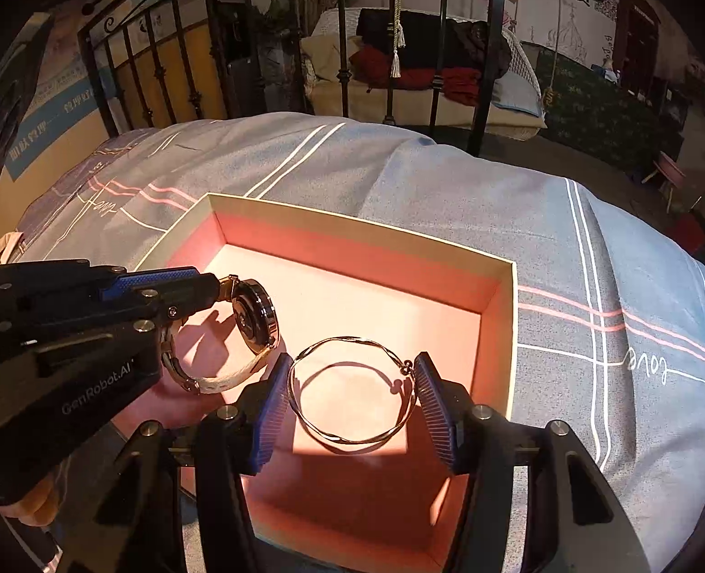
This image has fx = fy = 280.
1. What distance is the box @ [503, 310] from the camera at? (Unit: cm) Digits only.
12.2
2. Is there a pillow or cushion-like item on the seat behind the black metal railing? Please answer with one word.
Yes
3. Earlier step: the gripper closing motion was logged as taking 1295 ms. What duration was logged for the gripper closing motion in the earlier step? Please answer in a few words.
1295 ms
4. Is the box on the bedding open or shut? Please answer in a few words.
It is open.
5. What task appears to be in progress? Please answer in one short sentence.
Grippers are handling a watch and a bangle at a pink-lined box.
